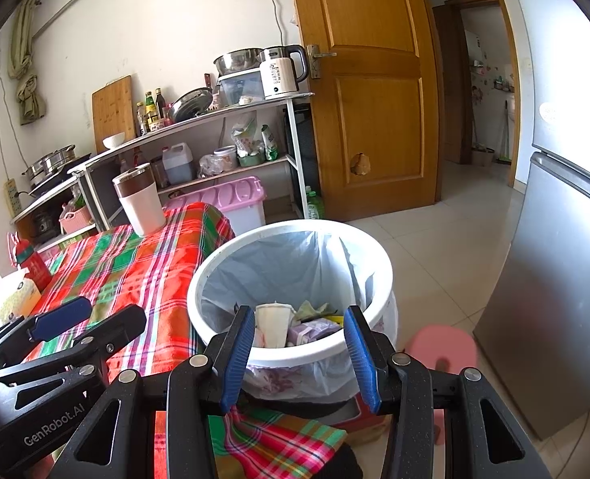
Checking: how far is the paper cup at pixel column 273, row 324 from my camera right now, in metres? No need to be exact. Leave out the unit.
0.29
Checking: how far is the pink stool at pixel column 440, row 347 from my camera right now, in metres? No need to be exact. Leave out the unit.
0.48
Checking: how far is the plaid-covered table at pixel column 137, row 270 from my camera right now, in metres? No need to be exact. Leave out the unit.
0.33
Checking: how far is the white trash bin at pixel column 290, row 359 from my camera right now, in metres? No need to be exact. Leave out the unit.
0.18
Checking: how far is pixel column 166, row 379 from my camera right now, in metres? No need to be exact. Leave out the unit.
0.07
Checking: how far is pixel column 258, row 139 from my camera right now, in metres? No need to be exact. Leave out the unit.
1.24
